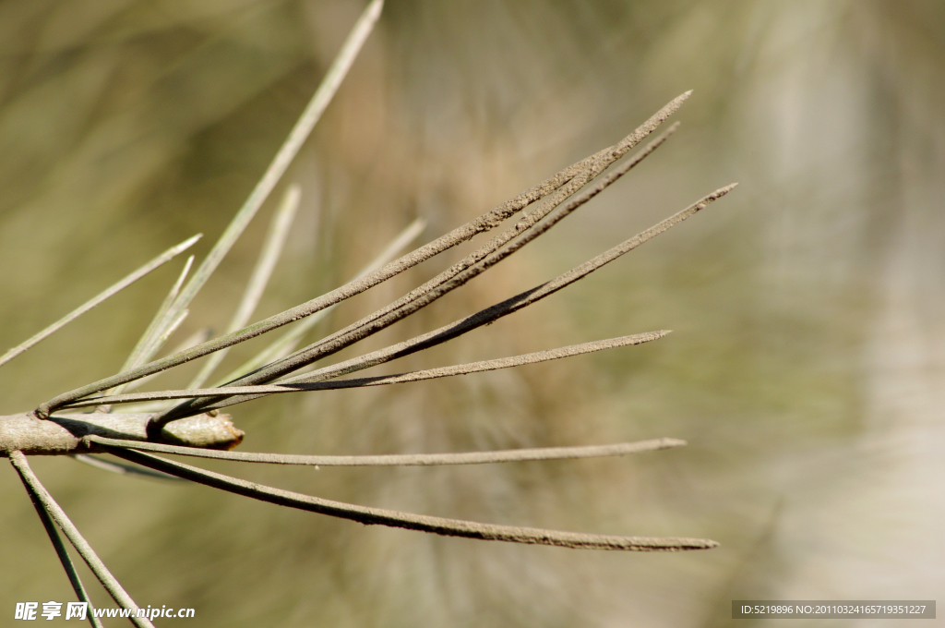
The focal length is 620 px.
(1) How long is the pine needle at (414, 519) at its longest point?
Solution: ~6.5 centimetres
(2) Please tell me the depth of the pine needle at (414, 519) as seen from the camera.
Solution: ~6.6 centimetres
